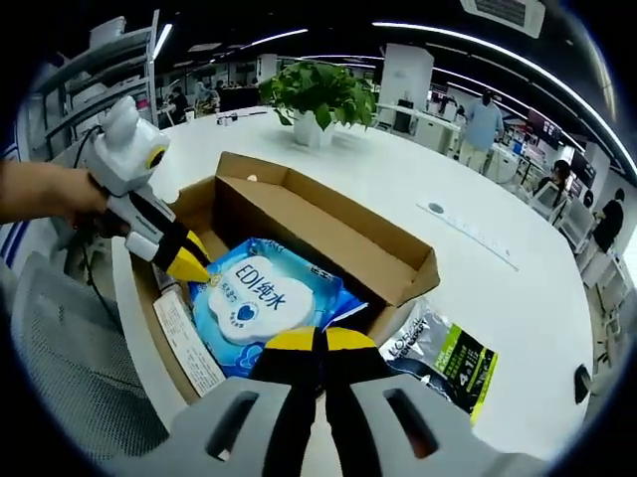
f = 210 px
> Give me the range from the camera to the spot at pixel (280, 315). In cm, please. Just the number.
13.7
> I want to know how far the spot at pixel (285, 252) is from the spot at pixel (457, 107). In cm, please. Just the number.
578.8
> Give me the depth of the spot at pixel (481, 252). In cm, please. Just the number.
32.8
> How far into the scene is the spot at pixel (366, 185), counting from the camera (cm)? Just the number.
47.5
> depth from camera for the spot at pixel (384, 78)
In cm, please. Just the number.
418.0
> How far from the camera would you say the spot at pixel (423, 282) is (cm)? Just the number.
16.6
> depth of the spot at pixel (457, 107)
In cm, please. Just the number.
362.9
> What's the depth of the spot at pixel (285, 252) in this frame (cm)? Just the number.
18.8
